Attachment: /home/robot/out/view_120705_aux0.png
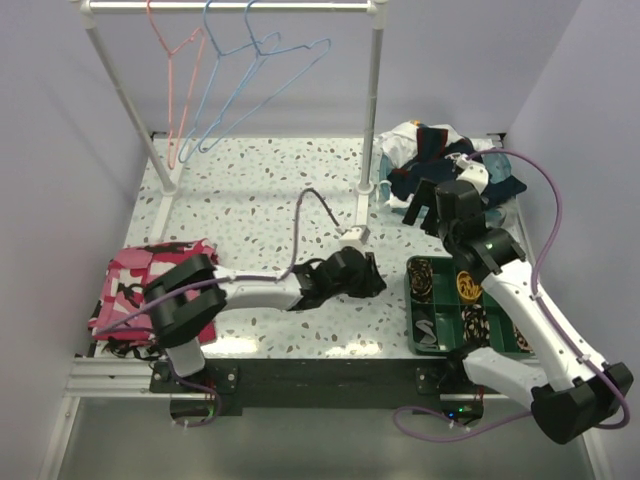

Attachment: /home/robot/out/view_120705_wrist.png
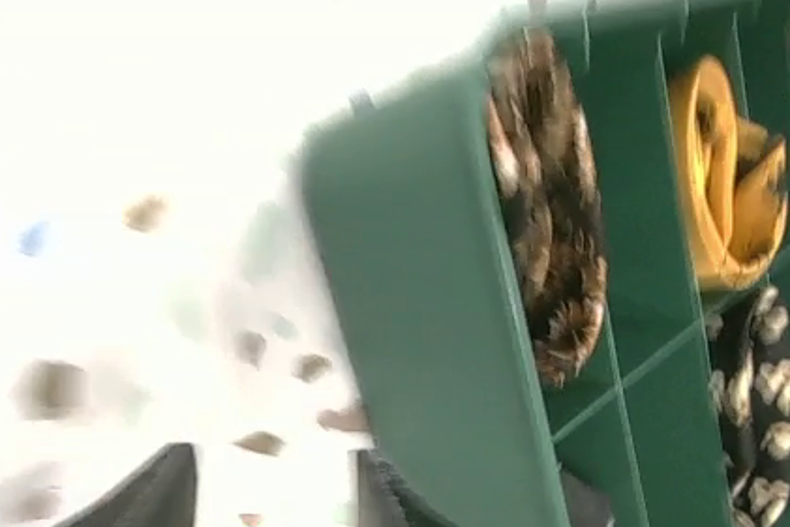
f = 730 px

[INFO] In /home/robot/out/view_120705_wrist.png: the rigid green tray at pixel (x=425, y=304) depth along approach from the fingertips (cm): 6.4
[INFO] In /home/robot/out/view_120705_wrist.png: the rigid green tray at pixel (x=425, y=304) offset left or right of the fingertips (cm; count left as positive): -4.0
